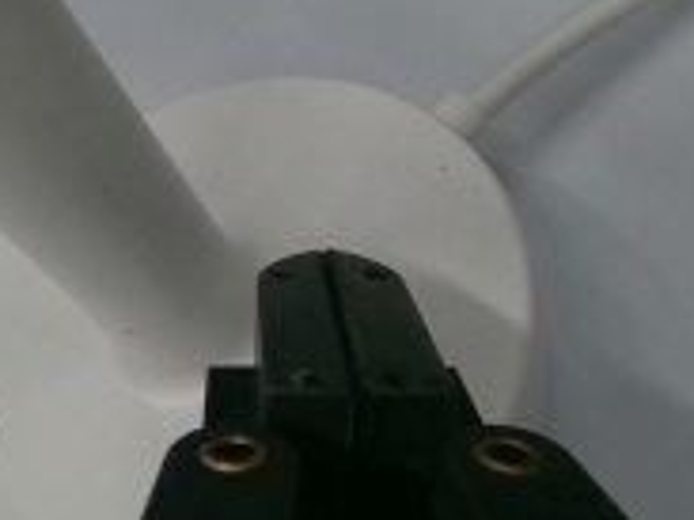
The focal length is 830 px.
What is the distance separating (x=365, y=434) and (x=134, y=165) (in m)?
0.043

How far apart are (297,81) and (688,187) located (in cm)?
7.1

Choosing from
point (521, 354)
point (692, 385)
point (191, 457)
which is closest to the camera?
point (191, 457)

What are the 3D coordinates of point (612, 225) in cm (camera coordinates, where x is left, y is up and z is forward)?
(-4.6, 0.6, 15.3)

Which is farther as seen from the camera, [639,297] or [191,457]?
[639,297]

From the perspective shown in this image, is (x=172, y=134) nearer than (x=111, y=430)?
No

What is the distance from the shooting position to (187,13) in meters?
0.223

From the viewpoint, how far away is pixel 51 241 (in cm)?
9.5

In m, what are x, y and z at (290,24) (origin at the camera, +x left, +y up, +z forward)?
(0.015, 0.059, 0.208)

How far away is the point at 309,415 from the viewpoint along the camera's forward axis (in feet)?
0.239

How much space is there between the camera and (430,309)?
0.119 metres

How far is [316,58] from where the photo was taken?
0.199 meters

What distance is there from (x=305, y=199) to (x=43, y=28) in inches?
2.49

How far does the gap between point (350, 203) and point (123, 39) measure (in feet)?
0.407

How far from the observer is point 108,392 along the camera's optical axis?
0.125 m

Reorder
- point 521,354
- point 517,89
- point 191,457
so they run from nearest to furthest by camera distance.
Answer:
1. point 191,457
2. point 521,354
3. point 517,89

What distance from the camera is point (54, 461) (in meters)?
0.121

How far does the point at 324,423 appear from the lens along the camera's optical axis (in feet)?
0.239

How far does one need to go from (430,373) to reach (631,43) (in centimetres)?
12.2

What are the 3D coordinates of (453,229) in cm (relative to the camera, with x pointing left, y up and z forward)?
(-1.5, 0.4, 12.5)

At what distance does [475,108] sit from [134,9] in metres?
0.120

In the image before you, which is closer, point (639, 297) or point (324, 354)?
point (324, 354)

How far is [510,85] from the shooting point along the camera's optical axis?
0.536 ft
